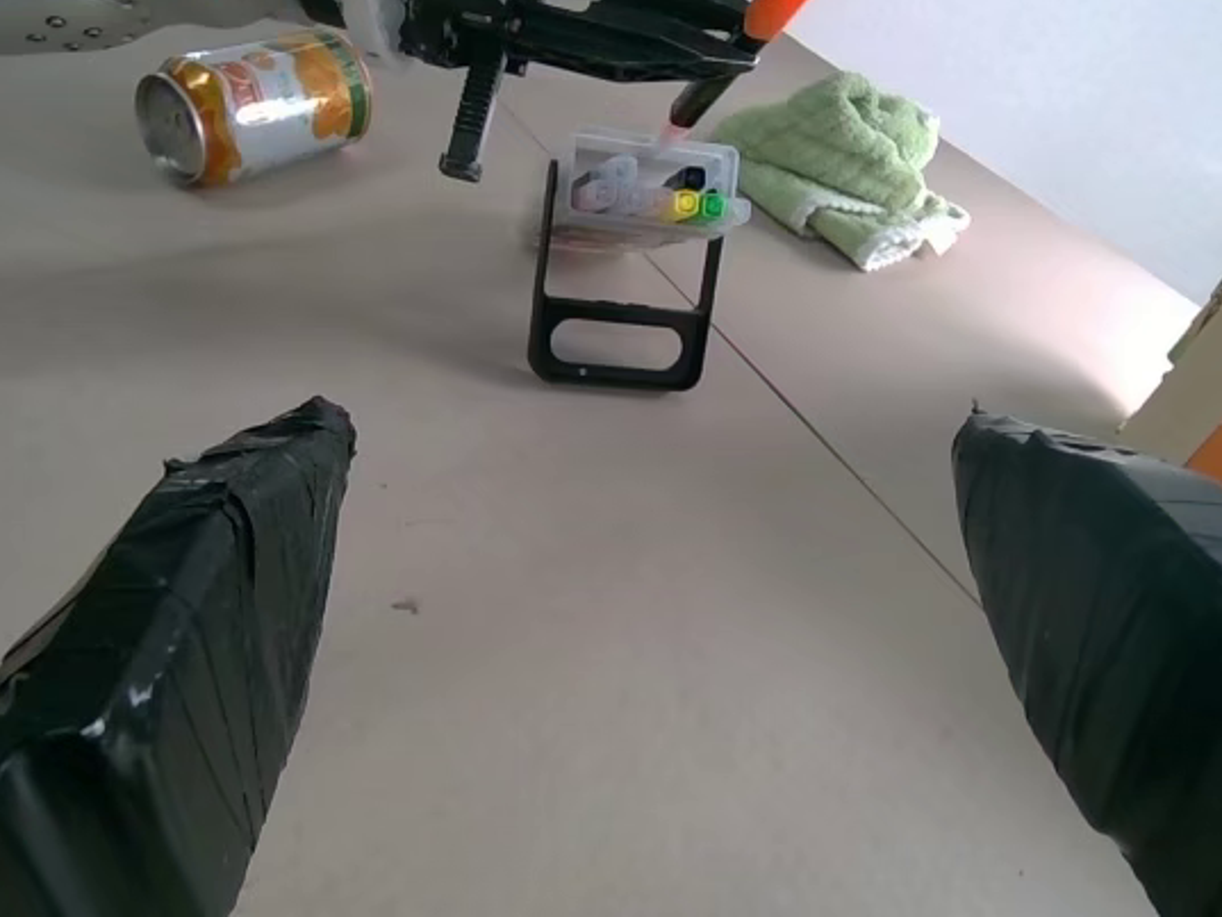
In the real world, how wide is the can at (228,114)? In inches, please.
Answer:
2.2 in
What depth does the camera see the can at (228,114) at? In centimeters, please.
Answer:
39.9 cm
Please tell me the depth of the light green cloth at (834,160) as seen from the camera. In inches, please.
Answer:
20.6 in
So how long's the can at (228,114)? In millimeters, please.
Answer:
110 mm
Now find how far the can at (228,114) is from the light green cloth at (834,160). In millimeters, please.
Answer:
332 mm
